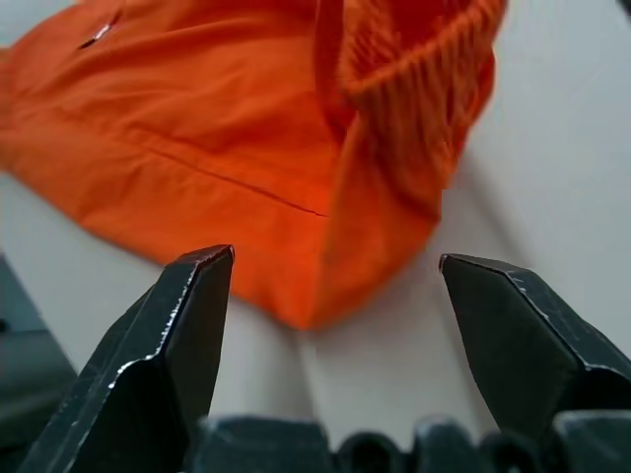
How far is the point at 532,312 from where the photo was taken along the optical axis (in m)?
0.066

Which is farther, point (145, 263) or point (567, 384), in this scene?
point (145, 263)

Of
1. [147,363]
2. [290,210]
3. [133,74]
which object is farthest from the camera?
[133,74]

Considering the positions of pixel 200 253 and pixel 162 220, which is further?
pixel 162 220

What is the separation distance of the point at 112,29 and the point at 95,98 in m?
0.064

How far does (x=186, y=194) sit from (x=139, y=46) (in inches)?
4.57

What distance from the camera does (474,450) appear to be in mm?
57

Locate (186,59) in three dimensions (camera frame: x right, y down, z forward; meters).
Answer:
(-0.071, -0.101, 0.222)

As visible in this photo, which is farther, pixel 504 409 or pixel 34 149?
pixel 34 149

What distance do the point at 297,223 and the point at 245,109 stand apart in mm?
68

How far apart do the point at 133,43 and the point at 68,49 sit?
51 mm

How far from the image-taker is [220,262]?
0.088 m

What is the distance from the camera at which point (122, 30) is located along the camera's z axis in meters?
0.239

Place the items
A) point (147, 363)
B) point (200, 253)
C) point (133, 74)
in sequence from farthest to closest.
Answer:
point (133, 74)
point (200, 253)
point (147, 363)

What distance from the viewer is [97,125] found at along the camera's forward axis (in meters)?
0.202

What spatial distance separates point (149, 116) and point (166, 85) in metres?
0.029

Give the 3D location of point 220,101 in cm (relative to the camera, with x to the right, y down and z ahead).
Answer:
(-4.4, -6.5, 19.1)

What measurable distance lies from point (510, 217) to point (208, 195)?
12.3 cm

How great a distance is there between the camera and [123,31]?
0.783 feet

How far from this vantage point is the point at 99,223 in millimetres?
176

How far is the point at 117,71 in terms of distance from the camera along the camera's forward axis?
8.77 inches

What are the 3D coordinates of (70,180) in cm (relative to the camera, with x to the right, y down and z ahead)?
(-11.6, -2.6, 18.6)

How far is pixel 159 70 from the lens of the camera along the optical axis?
8.67 inches
